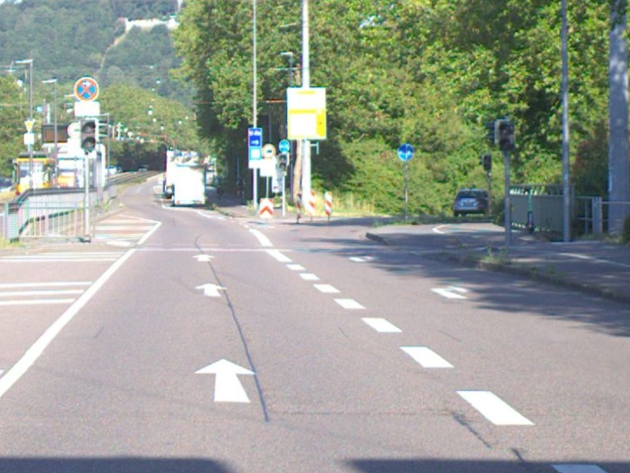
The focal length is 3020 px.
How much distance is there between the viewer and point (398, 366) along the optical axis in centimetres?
2615

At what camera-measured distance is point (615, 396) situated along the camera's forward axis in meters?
22.4

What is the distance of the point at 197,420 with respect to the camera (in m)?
19.7

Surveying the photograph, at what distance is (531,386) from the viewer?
23553 millimetres

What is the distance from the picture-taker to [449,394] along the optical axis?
22530mm

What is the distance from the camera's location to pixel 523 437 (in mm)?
18860

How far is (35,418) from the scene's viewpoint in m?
19.6

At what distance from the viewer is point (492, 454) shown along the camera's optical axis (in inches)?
688

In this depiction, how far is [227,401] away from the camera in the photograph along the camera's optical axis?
846 inches

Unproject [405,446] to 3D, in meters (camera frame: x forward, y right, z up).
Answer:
(17.92, 0.54, -1.23)
